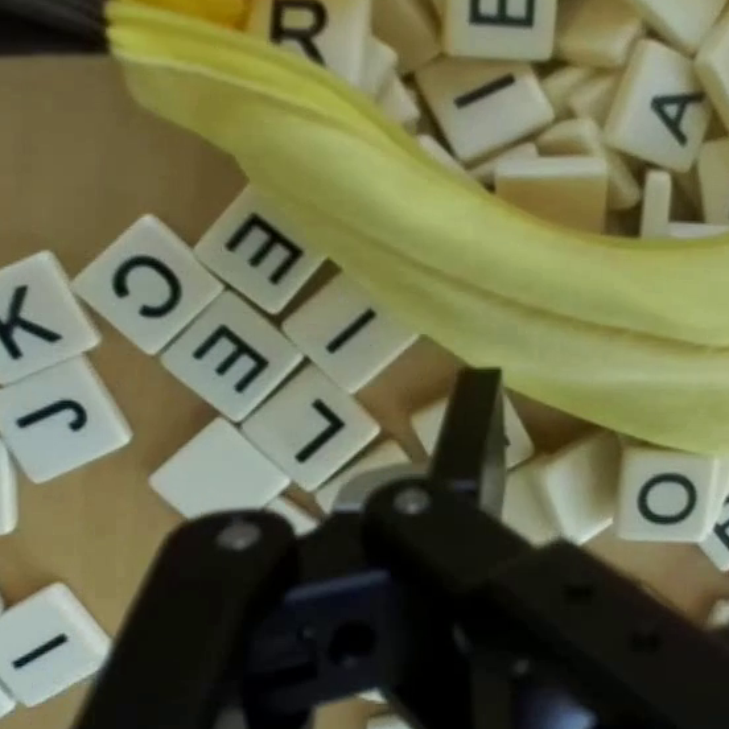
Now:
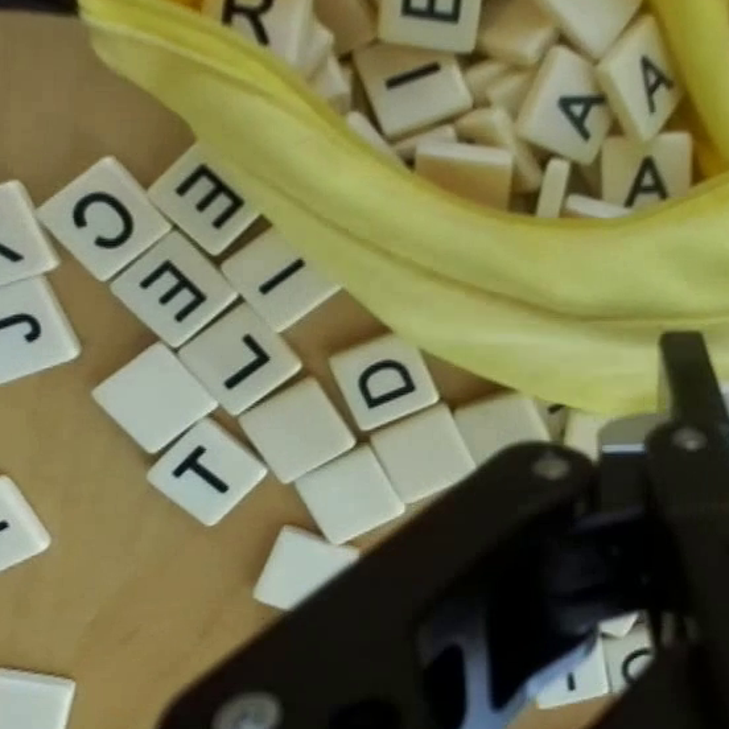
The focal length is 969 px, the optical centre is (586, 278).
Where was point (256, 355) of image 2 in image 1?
[329, 422]
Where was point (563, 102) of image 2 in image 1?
[656, 104]
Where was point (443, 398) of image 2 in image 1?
[539, 451]
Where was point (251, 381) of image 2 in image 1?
[325, 451]
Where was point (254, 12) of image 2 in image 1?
[305, 35]
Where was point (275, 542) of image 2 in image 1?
hidden
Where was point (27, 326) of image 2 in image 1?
[70, 414]
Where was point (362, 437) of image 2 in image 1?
hidden
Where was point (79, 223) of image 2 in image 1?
[121, 293]
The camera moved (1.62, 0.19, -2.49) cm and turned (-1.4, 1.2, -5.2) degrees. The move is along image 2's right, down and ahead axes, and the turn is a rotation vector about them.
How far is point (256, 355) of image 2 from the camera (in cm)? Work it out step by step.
Match in image 1: (329, 422)
Lens distortion: small
With the camera's turn undone = (329, 422) rotated by (1.4, -1.2, 5.2) degrees = (297, 374)
Parallax in x = 297 - 256 = 41 px
Pixels from centre = 297 - 586 = -289 px
Depth = (focal length * move right - pixels from centre * move ahead) / parallax = (969 * 1.62 - (-289) * (-2.49)) / 41 = (1569.78 - 719.61) / 41 = 850.17 / 41 = 20.7 cm
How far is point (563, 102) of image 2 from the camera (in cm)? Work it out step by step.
Match in image 1: (656, 104)
Lens distortion: small
With the camera's turn undone = (656, 104) rotated by (1.4, -1.2, 5.2) degrees = (653, 86)
Parallax in x = 653 - 563 = 90 px
Pixels from centre = 653 - 586 = 67 px
Depth = (focal length * move right - pixels from centre * move ahead) / parallax = (969 * 1.62 - 67 * (-2.49)) / 90 = (1569.78 - (-166.83)) / 90 = 1736.61 / 90 = 19.3 cm
